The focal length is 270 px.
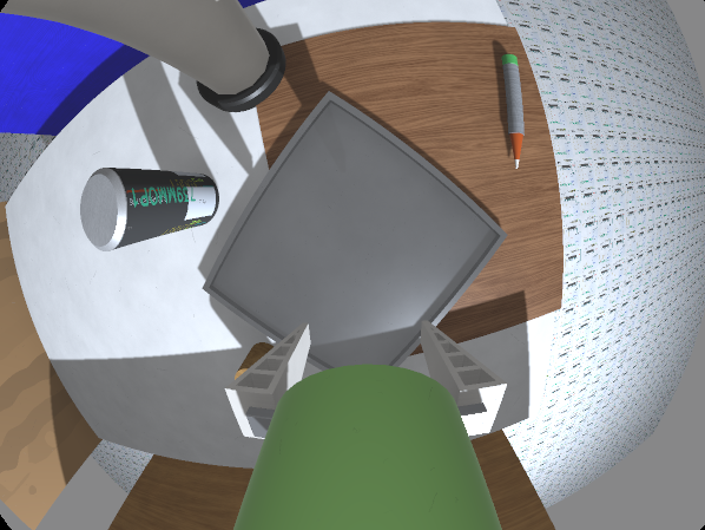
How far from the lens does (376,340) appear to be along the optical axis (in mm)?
272

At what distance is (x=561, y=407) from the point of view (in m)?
1.437

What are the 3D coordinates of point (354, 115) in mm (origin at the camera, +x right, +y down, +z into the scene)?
(1, -130, 210)

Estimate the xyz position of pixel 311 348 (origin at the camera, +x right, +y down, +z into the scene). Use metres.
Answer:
(-0.043, 0.088, 0.275)

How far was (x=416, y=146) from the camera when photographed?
227 mm

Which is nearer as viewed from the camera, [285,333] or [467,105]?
[467,105]

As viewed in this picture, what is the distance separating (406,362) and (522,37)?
1634 mm

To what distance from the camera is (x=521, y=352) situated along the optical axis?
0.286 metres

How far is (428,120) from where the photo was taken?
0.220m

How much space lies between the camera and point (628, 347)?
4.359 feet

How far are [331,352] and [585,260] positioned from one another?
5.292 feet

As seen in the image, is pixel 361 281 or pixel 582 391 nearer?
pixel 361 281

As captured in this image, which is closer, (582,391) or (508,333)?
(508,333)

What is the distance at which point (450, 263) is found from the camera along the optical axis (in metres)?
0.251

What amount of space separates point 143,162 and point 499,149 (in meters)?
0.384

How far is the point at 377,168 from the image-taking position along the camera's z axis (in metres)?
0.230

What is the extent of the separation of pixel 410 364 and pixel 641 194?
2.116 metres
